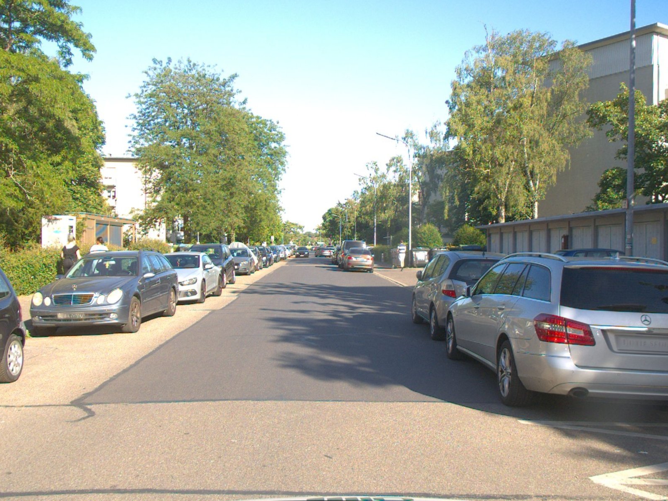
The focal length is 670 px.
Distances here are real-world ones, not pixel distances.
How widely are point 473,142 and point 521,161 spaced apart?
4.31 m

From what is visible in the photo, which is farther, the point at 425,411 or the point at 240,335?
the point at 240,335

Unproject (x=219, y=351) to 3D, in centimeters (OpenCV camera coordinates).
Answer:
(-169, 142, 992)

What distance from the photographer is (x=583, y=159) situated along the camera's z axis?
53.3 metres

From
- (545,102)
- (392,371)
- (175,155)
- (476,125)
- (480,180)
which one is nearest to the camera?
(392,371)

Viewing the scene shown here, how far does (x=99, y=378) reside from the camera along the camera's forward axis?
802cm

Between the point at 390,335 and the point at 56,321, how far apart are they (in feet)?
19.3

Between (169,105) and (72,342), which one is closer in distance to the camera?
(72,342)

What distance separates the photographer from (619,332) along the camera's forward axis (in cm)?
592

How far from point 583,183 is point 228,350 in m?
48.6

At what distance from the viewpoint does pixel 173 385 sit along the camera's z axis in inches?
297

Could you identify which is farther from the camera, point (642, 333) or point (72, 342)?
point (72, 342)

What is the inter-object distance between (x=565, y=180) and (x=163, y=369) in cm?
5063

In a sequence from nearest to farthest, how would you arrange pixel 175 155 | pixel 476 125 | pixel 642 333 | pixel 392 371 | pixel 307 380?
pixel 642 333 → pixel 307 380 → pixel 392 371 → pixel 476 125 → pixel 175 155

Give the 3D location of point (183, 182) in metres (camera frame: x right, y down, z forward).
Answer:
(-13.02, -5.59, 58.21)

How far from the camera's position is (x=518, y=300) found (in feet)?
23.0

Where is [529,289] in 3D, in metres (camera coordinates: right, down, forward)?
(2.02, 0.39, 7.00)

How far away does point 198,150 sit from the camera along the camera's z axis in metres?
64.4

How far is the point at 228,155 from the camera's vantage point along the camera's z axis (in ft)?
217

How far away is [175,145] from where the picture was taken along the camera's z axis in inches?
2656

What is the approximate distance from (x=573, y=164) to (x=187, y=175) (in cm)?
3178

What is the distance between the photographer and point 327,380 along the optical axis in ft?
25.7

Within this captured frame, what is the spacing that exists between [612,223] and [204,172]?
42.0 metres
